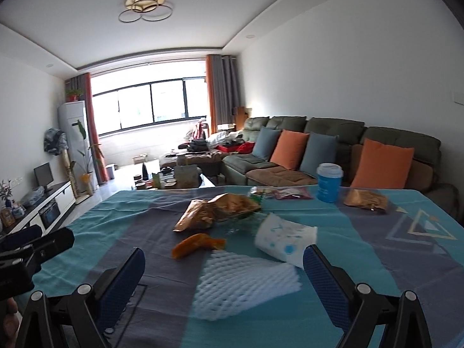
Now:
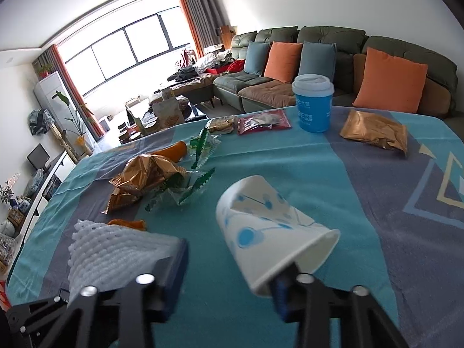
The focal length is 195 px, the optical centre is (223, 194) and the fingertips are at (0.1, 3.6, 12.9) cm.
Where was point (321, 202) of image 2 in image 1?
[337, 234]
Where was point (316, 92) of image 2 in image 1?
[332, 175]
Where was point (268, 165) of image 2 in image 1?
[303, 217]
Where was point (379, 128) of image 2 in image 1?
[369, 198]
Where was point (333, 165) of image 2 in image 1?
[342, 218]
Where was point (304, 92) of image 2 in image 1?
[325, 174]
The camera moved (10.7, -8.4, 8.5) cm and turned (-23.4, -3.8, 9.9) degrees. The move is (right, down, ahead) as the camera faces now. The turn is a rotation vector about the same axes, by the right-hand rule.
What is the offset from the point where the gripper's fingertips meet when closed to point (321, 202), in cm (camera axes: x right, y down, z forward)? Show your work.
In image 1: (337, 234)
Lens distortion: noticeable, but triangulation still works here
Corrected for the turn = (337, 234) rotated by (23.4, 3.8, -9.9) degrees = (356, 131)
Disparity in y = 131 − 202 = -71 px
Pixels from centre = 131 − 194 = -63 px
Depth = (focal length × move down − pixels from centre × move ahead) / disparity = (195 × (-8.4) − (-63) × 8.5) / (-71) = (-1638 − (-535.5)) / (-71) = -1102.5 / (-71) = 15.5 cm
Right of the camera ≈ 8.6 cm
Down from the camera ≈ 0.7 cm
From the fingertips = (right, down, depth) − fingertips = (8.6, 0.7, 15.5) − (0.1, 3.6, 12.9) = (8.5, -2.9, 2.6) cm
Between the fingers? no
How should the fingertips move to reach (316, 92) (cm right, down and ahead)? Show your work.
In image 1: (332, 175)
Lens distortion: too large to triangulate
Depth ≈ 20.0 cm
Right of the camera ≈ 11.7 cm
Down from the camera ≈ -12.8 cm
From the fingertips = (right, down, depth) − fingertips = (11.7, -12.8, 20.0) − (0.1, 3.6, 12.9) = (11.6, -16.4, 7.1) cm
Between the fingers? no
